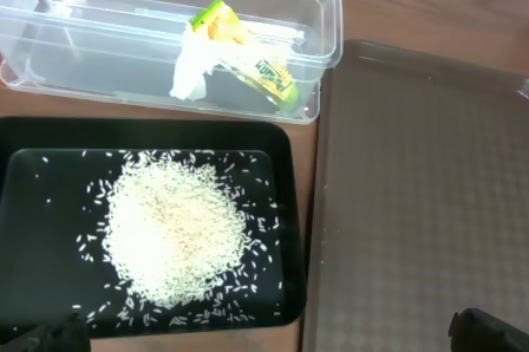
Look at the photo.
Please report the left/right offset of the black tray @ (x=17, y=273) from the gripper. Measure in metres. left by 0.207
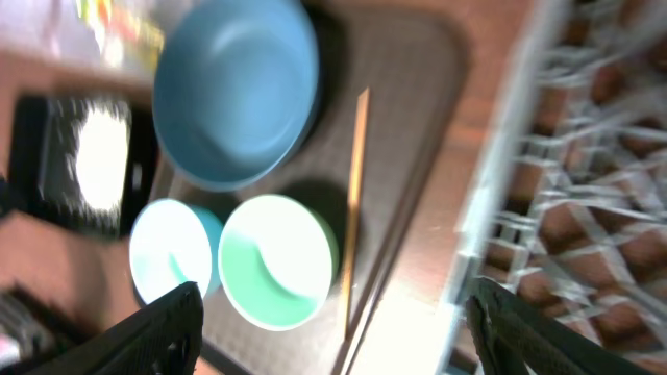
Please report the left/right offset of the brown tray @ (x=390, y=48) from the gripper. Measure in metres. right by 0.053
